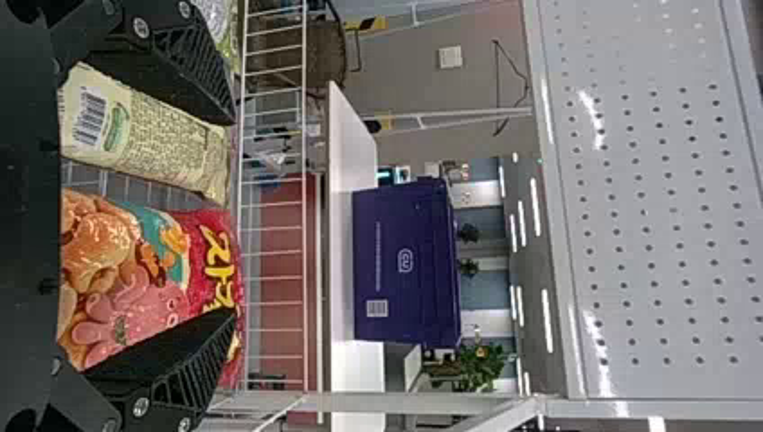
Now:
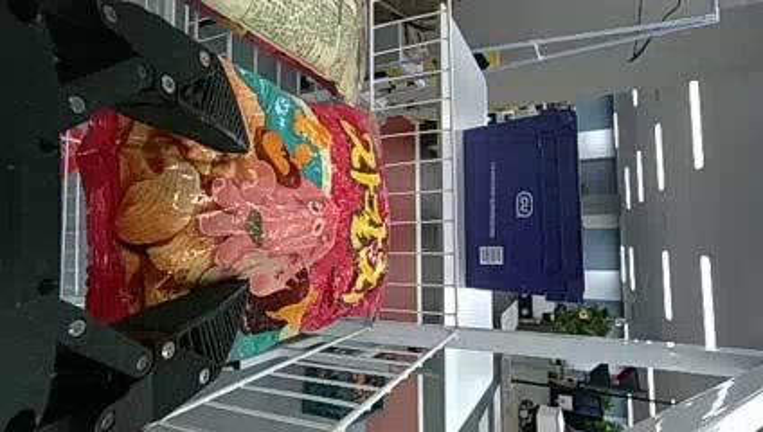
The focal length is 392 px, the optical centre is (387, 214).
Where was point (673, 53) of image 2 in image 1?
[529, 128]
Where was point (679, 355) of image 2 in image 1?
[460, 402]
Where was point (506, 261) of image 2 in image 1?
[390, 313]
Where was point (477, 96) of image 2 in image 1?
[366, 160]
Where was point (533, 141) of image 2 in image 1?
[412, 204]
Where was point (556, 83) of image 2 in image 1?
[441, 146]
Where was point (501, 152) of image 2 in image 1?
[384, 212]
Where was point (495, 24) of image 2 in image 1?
[387, 92]
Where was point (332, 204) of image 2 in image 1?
[186, 298]
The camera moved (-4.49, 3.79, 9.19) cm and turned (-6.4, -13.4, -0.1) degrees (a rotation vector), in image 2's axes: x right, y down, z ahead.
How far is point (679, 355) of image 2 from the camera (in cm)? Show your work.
Same point in image 1: (460, 402)
Lens distortion: small
Without the rotation = (460, 402) rotated by (6.4, 13.4, 0.1) degrees = (555, 362)
Shift in x = 555 − 679 = -124 px
Pixels from centre = 555 − 387 = 168 px
Depth = (focal length × move right − pixels from centre × move ahead) ÷ shift = (392 × (-4.49) − 168 × 9.19) ÷ (-124) = (-1760.08 − 1543.92) ÷ (-124) = -3304 ÷ (-124) = 26.6 cm
